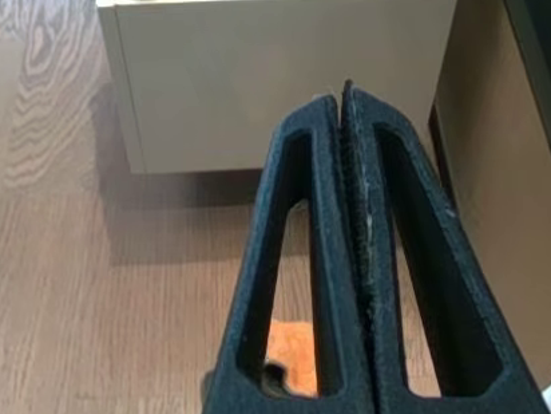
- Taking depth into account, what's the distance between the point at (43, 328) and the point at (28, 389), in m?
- 0.081 m
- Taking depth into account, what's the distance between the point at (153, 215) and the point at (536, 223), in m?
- 0.555 m
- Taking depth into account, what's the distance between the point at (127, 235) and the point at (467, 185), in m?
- 0.459 m
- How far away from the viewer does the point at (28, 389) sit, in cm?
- 106.0 cm
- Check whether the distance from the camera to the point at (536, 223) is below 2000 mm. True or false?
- true
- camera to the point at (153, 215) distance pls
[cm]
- 120.3 cm
